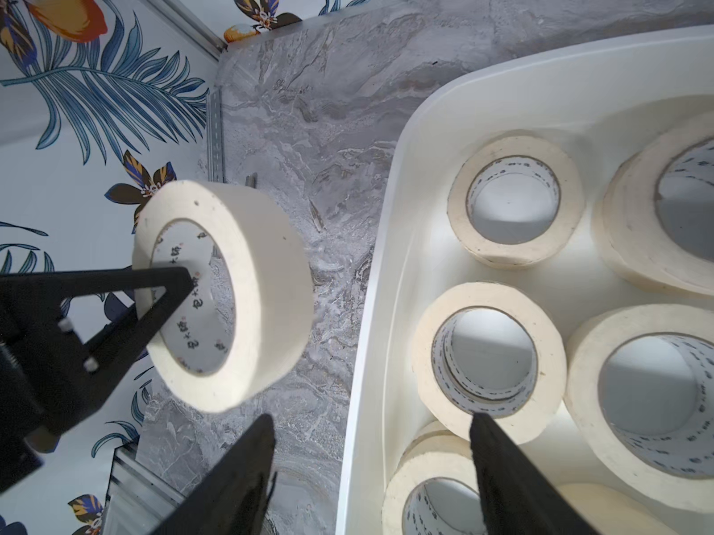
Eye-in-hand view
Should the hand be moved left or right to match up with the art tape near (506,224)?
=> right
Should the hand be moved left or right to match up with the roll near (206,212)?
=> left
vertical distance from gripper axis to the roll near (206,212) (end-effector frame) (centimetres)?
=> 4.0 up
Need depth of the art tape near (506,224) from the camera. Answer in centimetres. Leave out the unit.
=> 31.7
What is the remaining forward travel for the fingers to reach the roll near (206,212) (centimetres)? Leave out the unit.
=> 8.6
